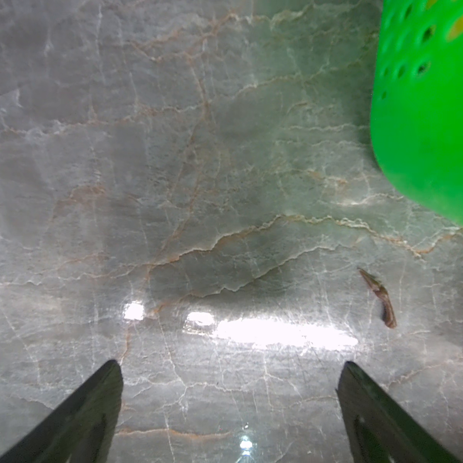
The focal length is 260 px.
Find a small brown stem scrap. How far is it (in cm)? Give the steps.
Location: (389, 317)
Edges: (369, 273), (395, 327)
Size in pixels = √((395 - 369)² + (327 - 273)²) = 60 px
Actual size ≈ 2.9 cm
Depth = focal length × actual size / size in pixels = 260 × 2.9 / 60 = 12.6 cm
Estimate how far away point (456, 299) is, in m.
0.127
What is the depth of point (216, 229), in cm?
11.4
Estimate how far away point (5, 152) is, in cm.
10.4
